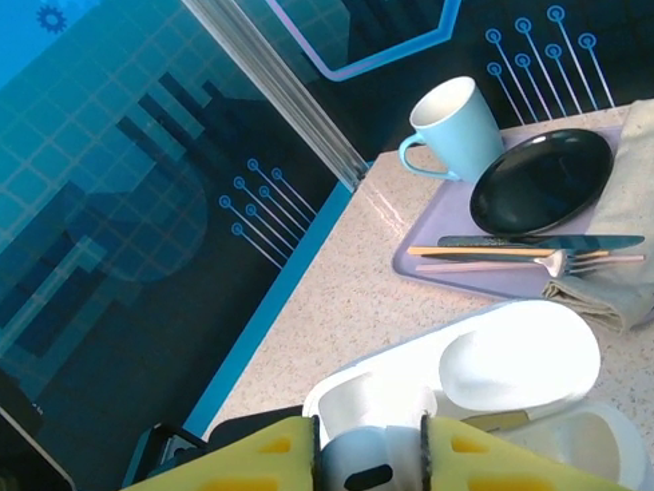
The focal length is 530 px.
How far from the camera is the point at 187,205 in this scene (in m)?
0.731

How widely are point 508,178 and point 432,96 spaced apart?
0.136 metres

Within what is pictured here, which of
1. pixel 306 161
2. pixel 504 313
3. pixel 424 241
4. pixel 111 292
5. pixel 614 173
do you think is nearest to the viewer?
pixel 504 313

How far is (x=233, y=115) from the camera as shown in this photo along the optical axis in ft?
2.549

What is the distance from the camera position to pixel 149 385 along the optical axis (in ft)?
2.261

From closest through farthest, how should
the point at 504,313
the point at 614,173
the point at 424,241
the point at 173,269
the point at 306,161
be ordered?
the point at 504,313, the point at 614,173, the point at 424,241, the point at 173,269, the point at 306,161

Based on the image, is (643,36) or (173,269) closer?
(643,36)

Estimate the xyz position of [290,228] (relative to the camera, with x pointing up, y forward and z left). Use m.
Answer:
(0.027, 0.835, 0.056)

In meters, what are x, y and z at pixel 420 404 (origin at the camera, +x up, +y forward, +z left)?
(-0.031, 0.099, -0.018)

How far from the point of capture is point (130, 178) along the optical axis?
68.4 cm

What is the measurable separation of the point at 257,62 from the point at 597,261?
56.1 centimetres

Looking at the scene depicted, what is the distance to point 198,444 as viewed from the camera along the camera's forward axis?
0.164 metres

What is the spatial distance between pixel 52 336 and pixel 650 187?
64.2 cm

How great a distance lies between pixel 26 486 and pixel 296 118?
29.92 inches

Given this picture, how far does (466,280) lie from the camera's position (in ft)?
1.719

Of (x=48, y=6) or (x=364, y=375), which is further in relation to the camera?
(x=48, y=6)

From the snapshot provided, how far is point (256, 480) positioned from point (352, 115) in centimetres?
77.8

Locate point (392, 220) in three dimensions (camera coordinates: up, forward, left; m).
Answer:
(0.034, 0.692, -0.088)

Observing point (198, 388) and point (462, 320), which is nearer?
point (462, 320)

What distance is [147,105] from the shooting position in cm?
70.0

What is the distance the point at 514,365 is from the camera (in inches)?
3.67

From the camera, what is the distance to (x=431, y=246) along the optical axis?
0.585 meters

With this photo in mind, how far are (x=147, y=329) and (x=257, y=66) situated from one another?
404 millimetres
